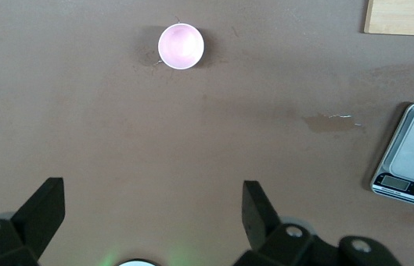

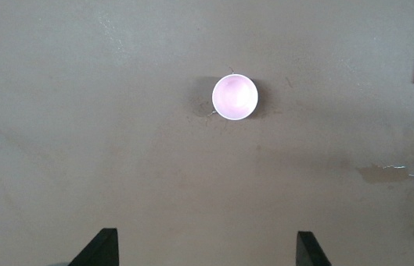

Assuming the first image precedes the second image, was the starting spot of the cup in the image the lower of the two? No.
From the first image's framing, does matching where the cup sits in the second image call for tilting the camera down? No.
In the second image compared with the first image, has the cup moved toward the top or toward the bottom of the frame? Toward the bottom.
